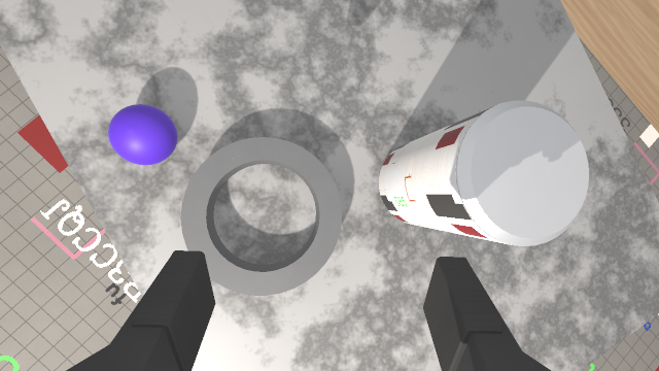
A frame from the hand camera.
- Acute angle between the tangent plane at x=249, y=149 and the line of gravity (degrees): 90 degrees
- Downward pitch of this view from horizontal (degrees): 81 degrees
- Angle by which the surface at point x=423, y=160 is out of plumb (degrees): 0 degrees
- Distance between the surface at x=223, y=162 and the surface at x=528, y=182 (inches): 6.9 in
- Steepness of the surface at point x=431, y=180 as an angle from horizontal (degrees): 90 degrees
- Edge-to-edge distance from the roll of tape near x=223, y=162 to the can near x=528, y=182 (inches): 1.4 in
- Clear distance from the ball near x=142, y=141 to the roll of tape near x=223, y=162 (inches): 0.9 in
